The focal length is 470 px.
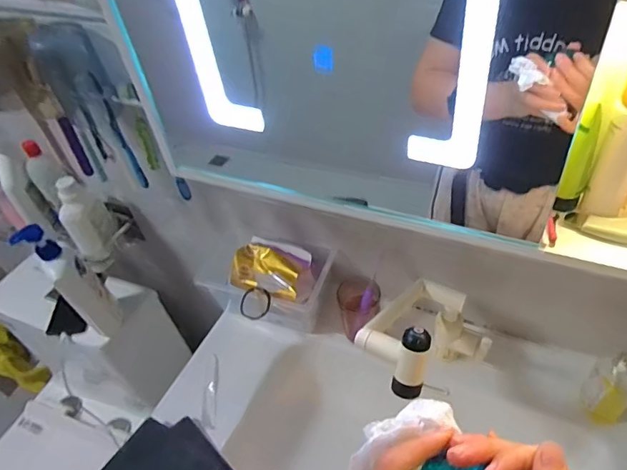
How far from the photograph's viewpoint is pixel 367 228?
85.8cm

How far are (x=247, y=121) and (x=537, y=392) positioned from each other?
2.088 ft

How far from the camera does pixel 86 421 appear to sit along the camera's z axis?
1222 millimetres

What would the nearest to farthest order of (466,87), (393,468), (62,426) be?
(393,468)
(466,87)
(62,426)

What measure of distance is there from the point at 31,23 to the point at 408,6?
0.519 meters

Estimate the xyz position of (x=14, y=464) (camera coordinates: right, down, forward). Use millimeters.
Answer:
(-684, 534, 1151)

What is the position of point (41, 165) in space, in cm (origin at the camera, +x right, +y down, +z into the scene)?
(-51.3, -13.0, 96.9)

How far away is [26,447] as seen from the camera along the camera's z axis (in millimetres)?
1171

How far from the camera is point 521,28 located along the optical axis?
2.511 feet

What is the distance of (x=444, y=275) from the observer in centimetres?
79.1

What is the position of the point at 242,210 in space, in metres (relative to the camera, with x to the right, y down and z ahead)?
(-0.131, -0.045, 0.923)

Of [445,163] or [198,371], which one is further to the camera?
[198,371]

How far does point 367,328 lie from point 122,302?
0.647 metres

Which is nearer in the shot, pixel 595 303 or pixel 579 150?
pixel 579 150

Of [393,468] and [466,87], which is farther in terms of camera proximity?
[466,87]

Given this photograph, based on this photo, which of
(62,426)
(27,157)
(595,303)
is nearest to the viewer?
(595,303)

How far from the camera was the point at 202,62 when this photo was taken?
1.652 feet

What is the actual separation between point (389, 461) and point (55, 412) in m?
1.208

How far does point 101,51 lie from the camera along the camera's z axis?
2.085ft

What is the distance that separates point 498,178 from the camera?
2.850 feet

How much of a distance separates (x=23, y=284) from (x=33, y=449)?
0.393 meters

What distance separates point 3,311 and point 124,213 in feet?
1.296

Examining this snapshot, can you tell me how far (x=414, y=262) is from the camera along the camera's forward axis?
0.787 meters
